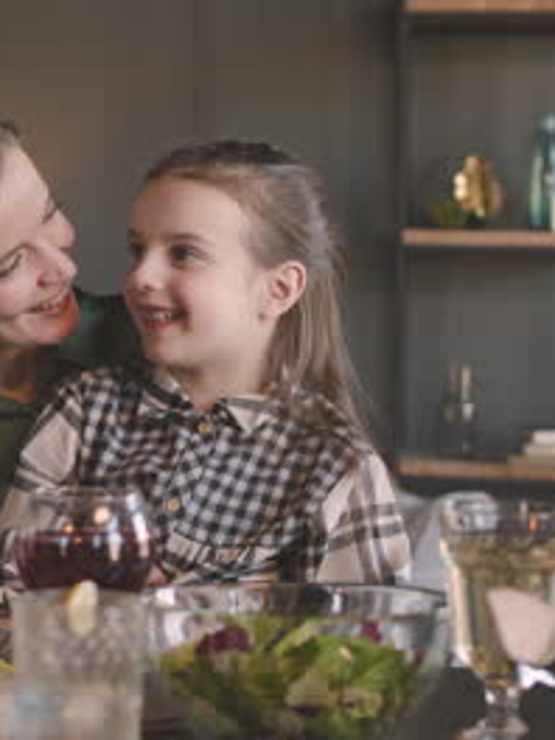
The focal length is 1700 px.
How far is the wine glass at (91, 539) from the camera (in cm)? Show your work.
Endpoints: (11, 539), (155, 539)
Physical size ≈ 9.9 cm
Size in the image = 155 − 11 = 144 px
Depth = focal length × physical size / size in the image = 1700 × 9.9 / 144 = 116.9 cm
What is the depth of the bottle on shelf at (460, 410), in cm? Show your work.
Endpoints: (459, 363), (457, 457)
Physical size ≈ 24.2 cm
Size in the image = √((459 − 457)² + (457 − 363)²) = 94 px
Depth = focal length × physical size / size in the image = 1700 × 24.2 / 94 = 437.7 cm
